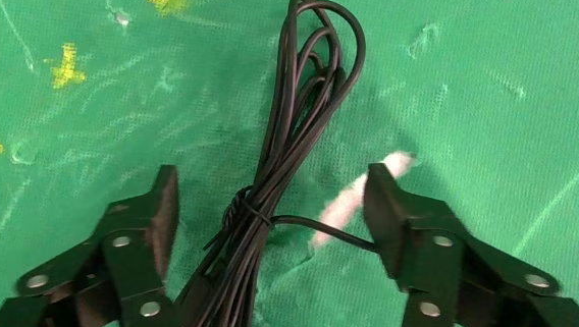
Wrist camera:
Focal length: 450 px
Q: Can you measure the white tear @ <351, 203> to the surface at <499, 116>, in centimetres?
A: approximately 6.3 cm
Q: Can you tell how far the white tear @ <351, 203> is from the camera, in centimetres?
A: approximately 16.1 cm
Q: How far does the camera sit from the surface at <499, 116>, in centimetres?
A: approximately 17.0 cm
